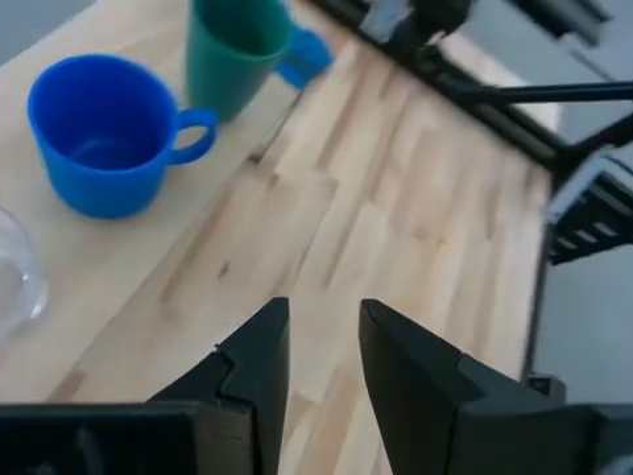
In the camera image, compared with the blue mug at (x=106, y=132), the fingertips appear lower.
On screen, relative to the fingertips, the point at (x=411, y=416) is lower.
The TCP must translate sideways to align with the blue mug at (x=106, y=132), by 15.0 centimeters left.
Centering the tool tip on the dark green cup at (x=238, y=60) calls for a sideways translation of 4.9 centimeters left.
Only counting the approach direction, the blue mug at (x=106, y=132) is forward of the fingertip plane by 23.9 centimeters.
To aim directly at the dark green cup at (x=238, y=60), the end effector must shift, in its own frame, up.
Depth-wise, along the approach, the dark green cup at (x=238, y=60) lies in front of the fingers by 25.8 centimeters.
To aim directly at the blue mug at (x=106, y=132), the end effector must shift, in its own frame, up.
